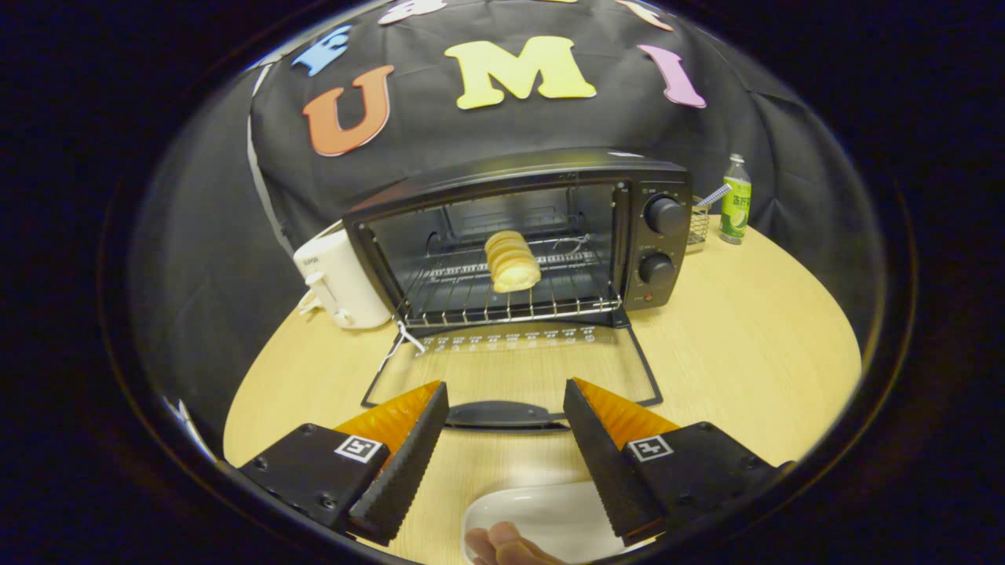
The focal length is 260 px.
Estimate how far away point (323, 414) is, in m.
0.214
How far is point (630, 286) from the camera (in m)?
0.229
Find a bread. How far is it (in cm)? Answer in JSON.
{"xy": [511, 261], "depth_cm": 23.9}
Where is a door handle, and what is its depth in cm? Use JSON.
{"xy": [502, 413], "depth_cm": 16.1}
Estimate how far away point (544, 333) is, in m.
0.280
